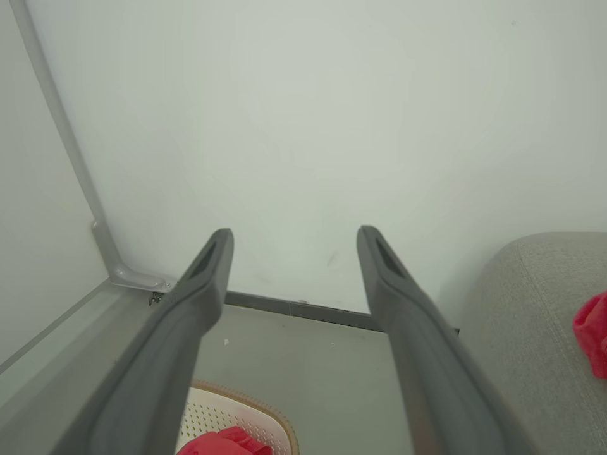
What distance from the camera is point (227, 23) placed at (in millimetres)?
475

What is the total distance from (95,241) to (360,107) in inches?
27.73

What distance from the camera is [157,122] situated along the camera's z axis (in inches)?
23.53

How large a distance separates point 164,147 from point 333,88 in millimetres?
364

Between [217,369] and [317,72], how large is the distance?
0.604m

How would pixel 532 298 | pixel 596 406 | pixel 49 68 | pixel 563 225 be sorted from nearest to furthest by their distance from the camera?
pixel 596 406 → pixel 532 298 → pixel 563 225 → pixel 49 68

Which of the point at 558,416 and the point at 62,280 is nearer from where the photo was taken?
the point at 558,416

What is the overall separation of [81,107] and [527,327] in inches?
33.43

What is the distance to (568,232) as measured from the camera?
453 millimetres

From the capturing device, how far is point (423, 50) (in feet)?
1.416

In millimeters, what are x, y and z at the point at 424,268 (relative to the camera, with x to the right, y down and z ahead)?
(230, 78, 612)

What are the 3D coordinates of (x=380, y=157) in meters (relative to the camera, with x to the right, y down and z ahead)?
(0.126, -0.116, 0.523)

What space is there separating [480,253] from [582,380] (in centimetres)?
31.6

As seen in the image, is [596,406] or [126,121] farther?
[126,121]

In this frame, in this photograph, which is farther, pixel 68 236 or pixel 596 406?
pixel 68 236

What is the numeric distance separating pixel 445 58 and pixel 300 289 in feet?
1.702

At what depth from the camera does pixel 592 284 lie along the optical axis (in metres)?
0.340

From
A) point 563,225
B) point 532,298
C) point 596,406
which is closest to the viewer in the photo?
point 596,406

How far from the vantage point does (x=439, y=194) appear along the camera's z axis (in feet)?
1.738

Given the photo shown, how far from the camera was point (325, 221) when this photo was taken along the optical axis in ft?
2.018

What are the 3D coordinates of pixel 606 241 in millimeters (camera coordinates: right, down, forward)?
(381, 18, 407)

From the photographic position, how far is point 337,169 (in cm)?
55.3

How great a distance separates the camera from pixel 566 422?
0.262 metres
